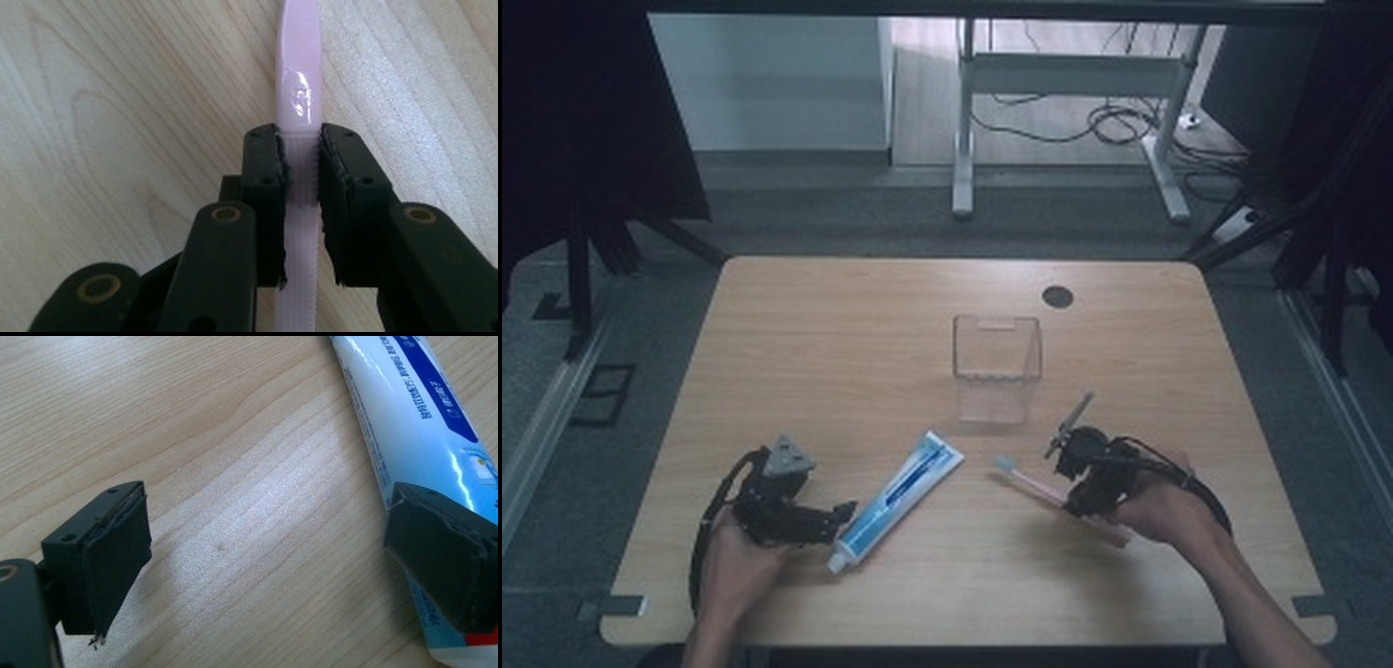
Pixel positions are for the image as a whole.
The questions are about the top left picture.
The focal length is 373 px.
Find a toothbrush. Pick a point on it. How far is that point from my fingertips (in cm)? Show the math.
Where the fingertips would meet: pixel (295, 154), depth ≈ 11.2 cm
Toothbrush: pixel (298, 63), depth ≈ 9.5 cm
Ahead = object depth - fingertip depth = 9.5 - 11.2 = -1.7 cm
Right of the fingertips ≈ -0.1 cm
Down from the fingertips ≈ -2.4 cm
Straight-line distance = √(ahead² + right² + down²) = √((-1.7)² + (-0.1)² + (-2.4)²) = 2.9 cm
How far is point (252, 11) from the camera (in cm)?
12.1
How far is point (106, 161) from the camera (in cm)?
12.7
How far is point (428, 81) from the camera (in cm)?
12.2
